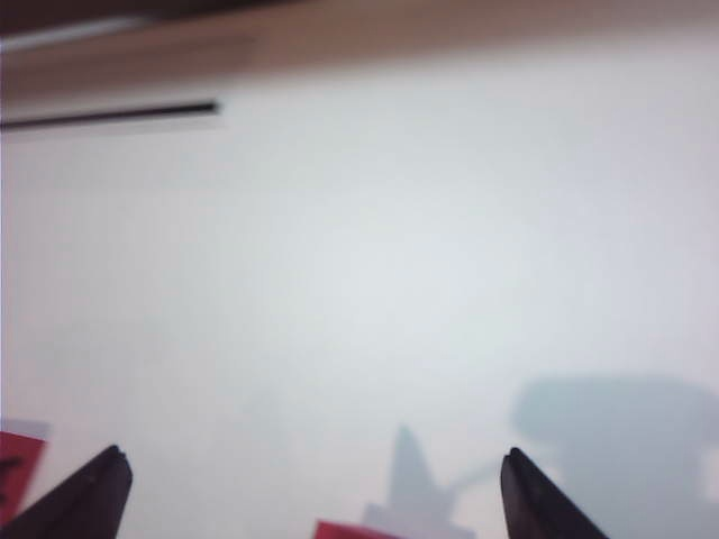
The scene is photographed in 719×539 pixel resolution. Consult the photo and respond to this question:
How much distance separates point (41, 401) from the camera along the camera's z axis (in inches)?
13.41

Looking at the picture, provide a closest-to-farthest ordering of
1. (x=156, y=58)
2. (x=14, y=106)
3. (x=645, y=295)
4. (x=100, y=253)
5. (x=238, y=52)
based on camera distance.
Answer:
(x=645, y=295)
(x=100, y=253)
(x=238, y=52)
(x=156, y=58)
(x=14, y=106)

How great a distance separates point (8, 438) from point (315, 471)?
181 millimetres

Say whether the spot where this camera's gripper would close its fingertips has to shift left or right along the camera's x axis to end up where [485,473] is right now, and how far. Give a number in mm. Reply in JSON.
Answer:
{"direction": "right", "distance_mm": 64}

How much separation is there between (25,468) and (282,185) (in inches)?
9.31

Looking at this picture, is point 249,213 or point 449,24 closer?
point 249,213

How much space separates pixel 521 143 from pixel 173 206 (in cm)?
26.0

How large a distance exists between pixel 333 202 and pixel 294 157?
0.195ft

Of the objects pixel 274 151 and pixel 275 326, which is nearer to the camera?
pixel 275 326

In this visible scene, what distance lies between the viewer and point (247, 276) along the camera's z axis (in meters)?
0.34

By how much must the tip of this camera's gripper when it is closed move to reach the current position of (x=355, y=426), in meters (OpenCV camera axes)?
(0.004, 0.045, 0.169)

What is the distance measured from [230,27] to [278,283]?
0.31m

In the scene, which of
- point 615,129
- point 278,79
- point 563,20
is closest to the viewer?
point 615,129

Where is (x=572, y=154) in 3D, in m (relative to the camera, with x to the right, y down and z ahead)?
(0.122, -0.067, 0.303)

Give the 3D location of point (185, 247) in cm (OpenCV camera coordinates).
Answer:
(-13.0, -1.5, 37.0)

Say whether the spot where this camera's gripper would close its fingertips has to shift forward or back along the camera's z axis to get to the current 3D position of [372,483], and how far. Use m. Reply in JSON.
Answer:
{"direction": "forward", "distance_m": 0.152}

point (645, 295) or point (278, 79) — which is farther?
point (278, 79)

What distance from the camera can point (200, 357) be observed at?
317mm

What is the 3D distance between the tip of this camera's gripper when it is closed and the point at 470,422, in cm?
16.7

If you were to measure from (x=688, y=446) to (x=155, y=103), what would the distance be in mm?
480

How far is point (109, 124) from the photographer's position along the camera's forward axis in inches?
19.12

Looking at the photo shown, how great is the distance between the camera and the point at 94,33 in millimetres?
593

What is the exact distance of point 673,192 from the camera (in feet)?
0.89

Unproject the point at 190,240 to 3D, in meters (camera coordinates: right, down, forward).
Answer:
(-0.127, -0.020, 0.372)

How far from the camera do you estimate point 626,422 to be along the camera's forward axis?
0.743 feet

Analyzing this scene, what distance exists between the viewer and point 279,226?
0.35 metres

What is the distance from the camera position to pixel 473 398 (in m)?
0.25
